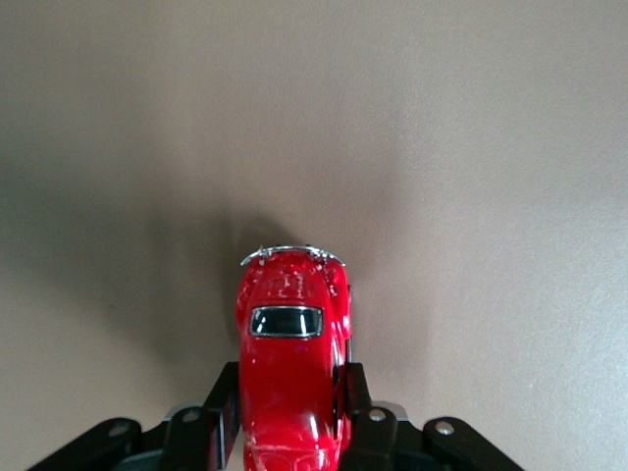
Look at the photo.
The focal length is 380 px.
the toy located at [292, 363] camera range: 13 centimeters
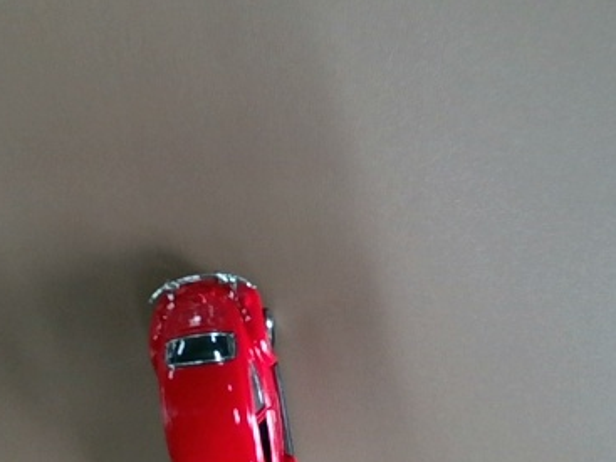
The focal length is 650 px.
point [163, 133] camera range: 25 centimeters
